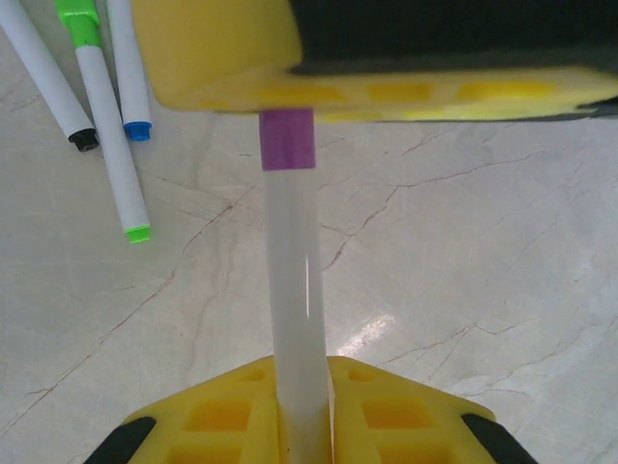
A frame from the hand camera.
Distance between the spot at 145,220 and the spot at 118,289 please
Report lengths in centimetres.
2.9 cm

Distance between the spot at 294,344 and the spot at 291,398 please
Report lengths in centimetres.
1.0 cm

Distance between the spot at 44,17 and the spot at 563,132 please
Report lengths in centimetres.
26.4 cm

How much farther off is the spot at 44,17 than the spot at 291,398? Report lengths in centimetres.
7.4 cm

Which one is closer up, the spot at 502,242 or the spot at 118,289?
the spot at 118,289

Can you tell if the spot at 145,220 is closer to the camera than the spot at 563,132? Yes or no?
yes

